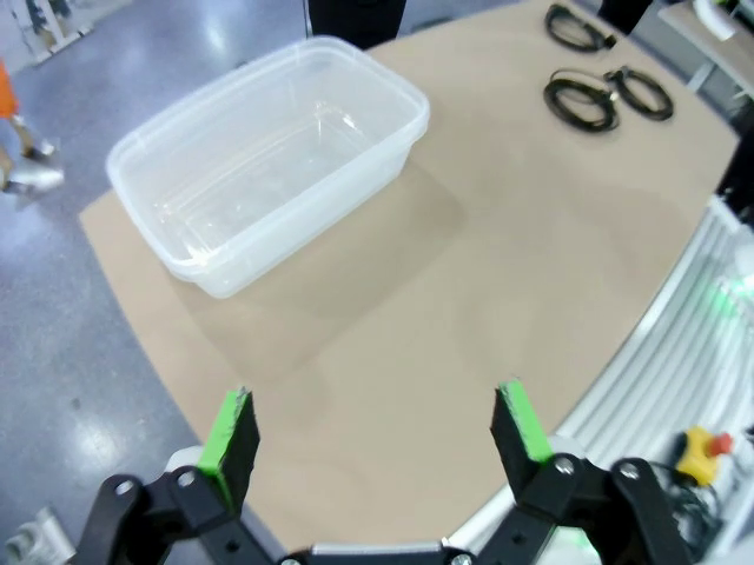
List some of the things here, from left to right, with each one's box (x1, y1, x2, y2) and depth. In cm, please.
1. clear plastic container: [107, 38, 429, 298], 51.5 cm
2. black coiled cable: [543, 68, 620, 133], 65.5 cm
3. black coiled cable: [544, 4, 616, 53], 74.3 cm
4. black coiled cable: [604, 66, 674, 121], 67.3 cm

